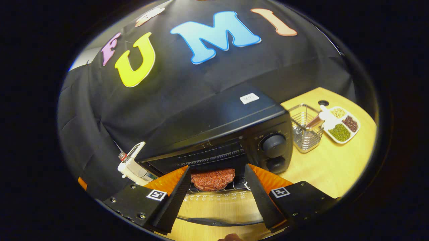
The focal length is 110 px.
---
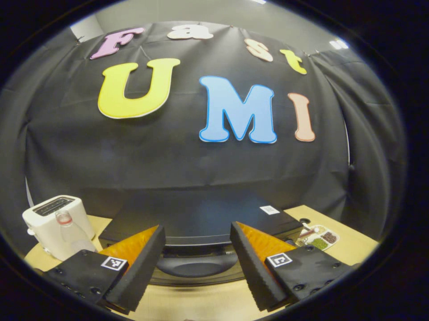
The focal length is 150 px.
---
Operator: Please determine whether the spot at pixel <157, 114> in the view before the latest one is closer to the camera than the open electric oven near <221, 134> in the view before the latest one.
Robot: no
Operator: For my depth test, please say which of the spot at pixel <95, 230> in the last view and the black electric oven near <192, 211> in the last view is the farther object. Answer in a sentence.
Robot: That would be the spot at pixel <95, 230> in the last view.
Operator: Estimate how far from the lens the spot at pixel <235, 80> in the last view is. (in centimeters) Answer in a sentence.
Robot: The depth is 57 cm.
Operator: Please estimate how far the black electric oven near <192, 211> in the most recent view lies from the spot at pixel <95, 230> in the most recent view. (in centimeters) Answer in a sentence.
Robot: It comes to 45 cm.
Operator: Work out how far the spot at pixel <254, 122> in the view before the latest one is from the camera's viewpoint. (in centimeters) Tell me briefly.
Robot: 12 cm, roughly.
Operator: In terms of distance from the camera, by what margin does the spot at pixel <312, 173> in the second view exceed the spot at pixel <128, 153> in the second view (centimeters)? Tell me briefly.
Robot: Looks like 26 cm.
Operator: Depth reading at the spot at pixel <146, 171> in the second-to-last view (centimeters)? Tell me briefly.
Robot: About 25 cm from the camera.
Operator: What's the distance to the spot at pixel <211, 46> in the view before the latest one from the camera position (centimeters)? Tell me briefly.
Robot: Close to 35 cm.
